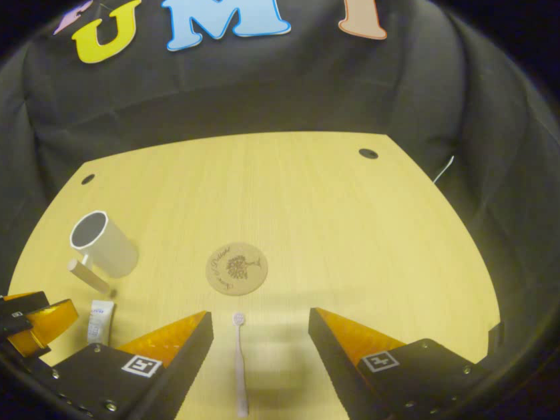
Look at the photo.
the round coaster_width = 9 cm
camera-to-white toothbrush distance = 26 cm
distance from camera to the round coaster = 31 cm
